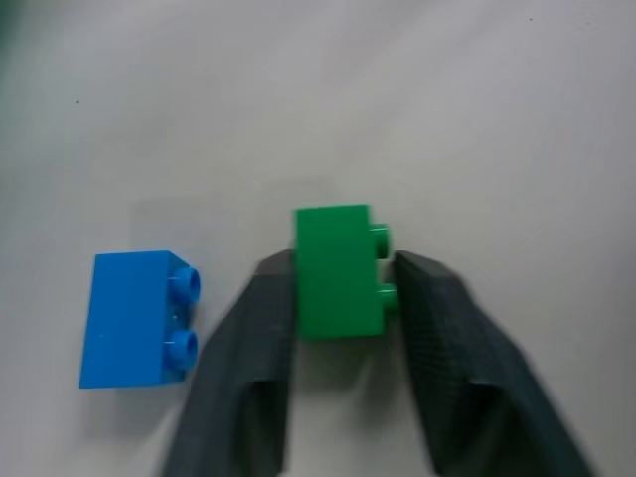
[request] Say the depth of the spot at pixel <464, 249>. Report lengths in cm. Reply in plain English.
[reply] The range from the camera to the spot at pixel <464, 249> is 9.6 cm.
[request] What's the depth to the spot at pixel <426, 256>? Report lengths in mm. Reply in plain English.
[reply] The spot at pixel <426, 256> lies at roughly 94 mm from the camera.
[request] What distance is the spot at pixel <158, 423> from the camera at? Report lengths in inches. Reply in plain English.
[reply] The distance between the lens and the spot at pixel <158, 423> is 3.8 in.
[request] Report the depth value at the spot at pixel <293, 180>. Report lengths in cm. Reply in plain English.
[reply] From where the picture was taken, the spot at pixel <293, 180> is about 10.7 cm away.
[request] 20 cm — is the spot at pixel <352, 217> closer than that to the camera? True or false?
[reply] true
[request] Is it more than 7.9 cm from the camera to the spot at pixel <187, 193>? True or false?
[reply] true
